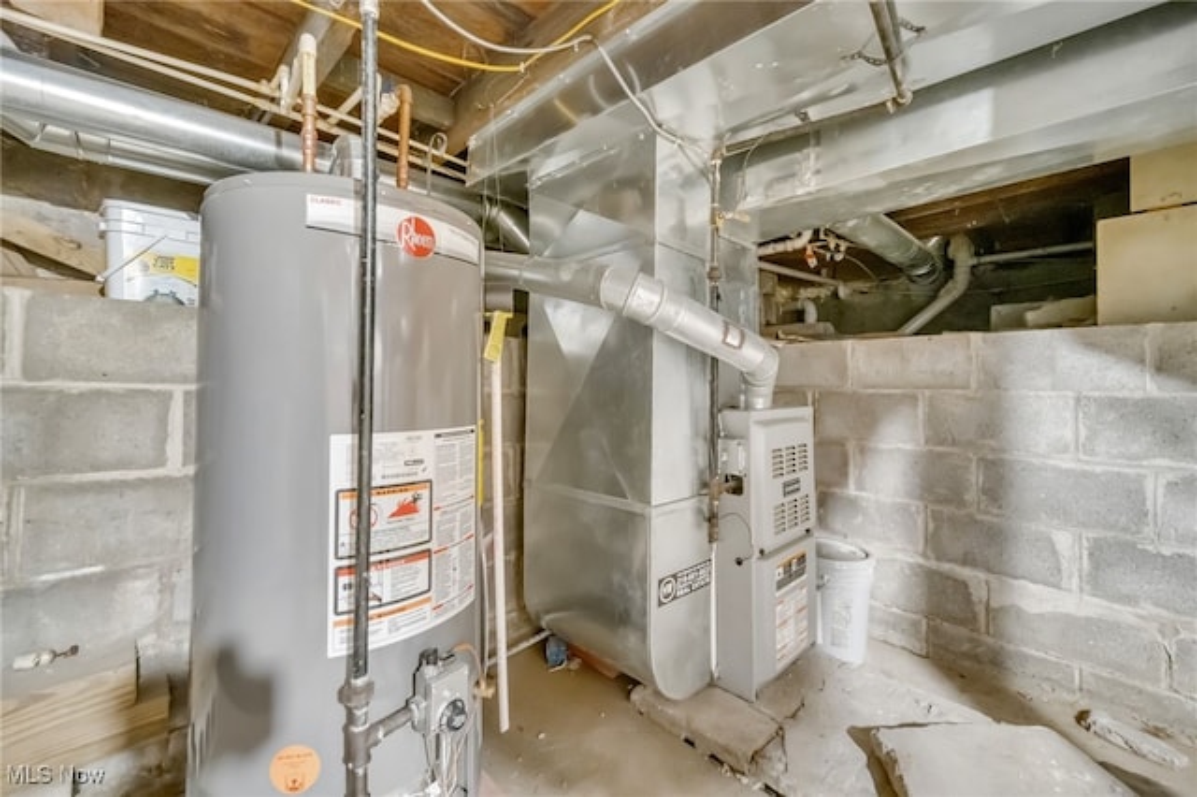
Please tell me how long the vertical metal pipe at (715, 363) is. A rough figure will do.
3 ft

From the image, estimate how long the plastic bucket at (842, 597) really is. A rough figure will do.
1 ft

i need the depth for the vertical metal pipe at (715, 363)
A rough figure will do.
5 ft

